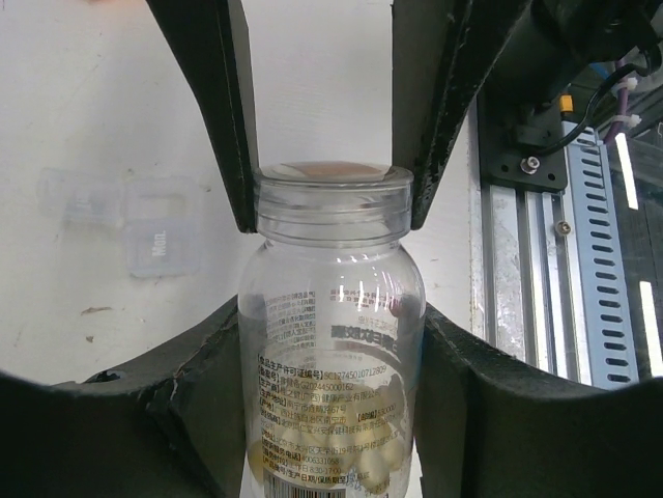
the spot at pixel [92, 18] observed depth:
0.29 m
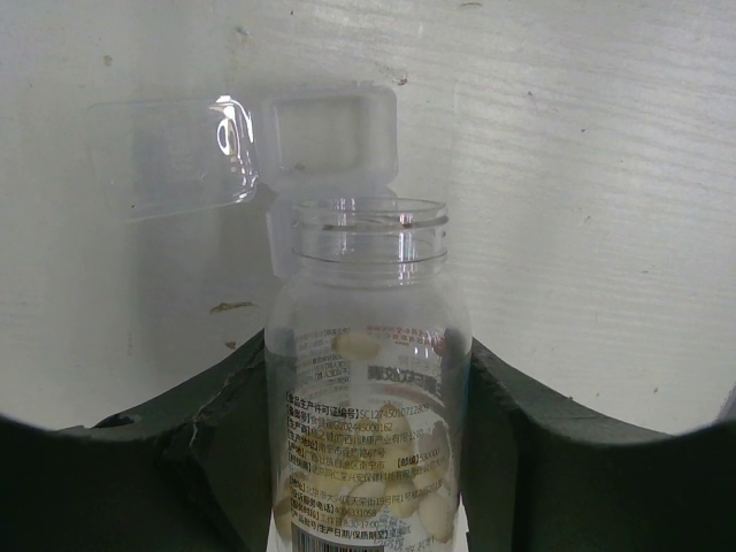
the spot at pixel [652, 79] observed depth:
0.15 m
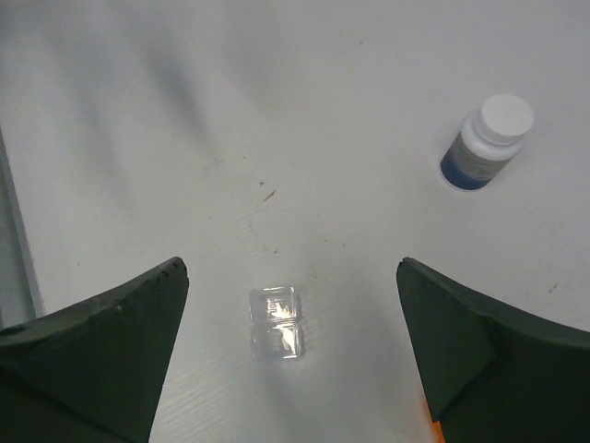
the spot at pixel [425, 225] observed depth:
0.33 m
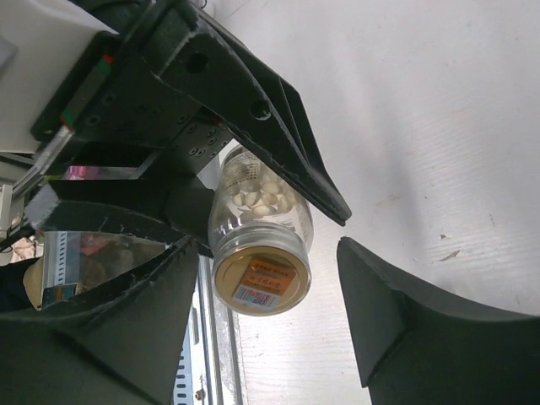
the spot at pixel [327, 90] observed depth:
0.36 m
